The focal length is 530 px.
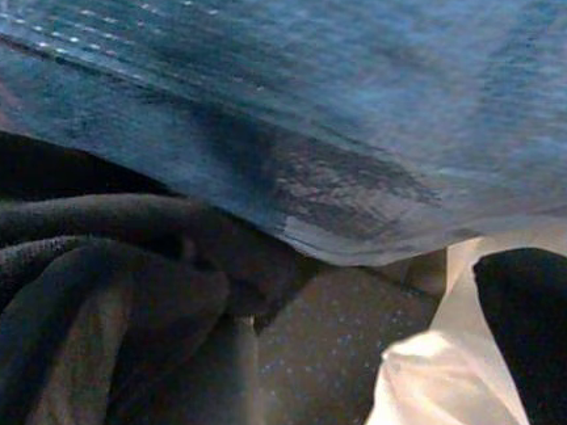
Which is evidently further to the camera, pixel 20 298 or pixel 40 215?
pixel 40 215

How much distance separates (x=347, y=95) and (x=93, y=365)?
0.220 ft

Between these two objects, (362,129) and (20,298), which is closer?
(20,298)

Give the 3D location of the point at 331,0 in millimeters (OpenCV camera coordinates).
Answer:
(8, -34, 86)

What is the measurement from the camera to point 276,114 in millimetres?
119

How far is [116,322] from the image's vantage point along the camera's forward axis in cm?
8.8

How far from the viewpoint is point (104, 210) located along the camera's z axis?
12.2cm

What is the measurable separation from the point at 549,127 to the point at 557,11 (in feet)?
0.090

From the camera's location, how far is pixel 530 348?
0.088 metres

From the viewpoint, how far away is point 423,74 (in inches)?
3.79

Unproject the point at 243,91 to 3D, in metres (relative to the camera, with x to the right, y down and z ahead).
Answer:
(-0.009, -0.026, 0.113)

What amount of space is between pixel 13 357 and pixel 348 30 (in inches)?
2.78

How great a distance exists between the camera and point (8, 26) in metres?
0.109

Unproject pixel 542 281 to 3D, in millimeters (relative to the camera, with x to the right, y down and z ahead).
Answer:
(39, 11, 86)

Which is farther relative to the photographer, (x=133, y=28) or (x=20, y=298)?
(x=133, y=28)

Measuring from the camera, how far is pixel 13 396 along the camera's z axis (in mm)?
57

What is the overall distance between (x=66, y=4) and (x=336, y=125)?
0.197ft

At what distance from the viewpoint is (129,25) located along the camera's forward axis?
100 millimetres

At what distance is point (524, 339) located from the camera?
9.0cm

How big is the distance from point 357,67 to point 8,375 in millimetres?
75

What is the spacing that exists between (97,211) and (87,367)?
53 mm
